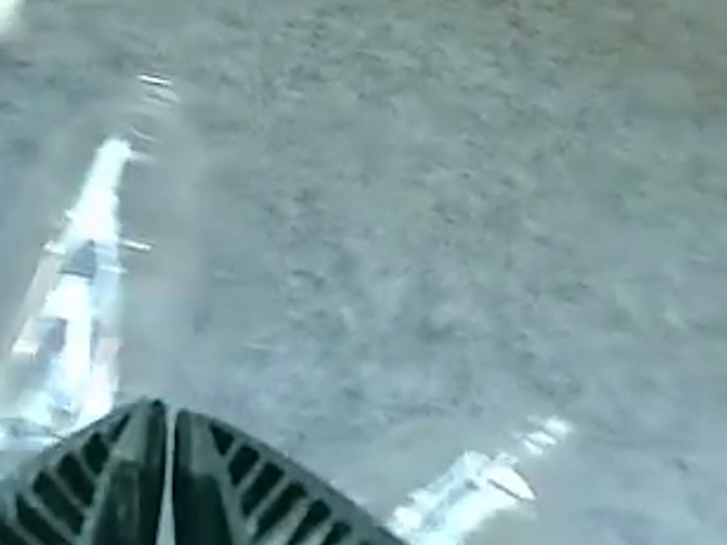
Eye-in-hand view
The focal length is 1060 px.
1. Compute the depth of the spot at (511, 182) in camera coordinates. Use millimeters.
313 mm or so.
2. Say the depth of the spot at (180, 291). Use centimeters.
I'd estimate 24.8 cm.
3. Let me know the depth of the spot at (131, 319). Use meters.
Roughly 0.237 m from the viewpoint.
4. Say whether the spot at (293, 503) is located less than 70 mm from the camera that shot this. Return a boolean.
False
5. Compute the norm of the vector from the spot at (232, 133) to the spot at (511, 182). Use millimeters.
Roughly 83 mm in a straight line.
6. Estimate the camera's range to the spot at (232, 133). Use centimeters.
28.8 cm or so.
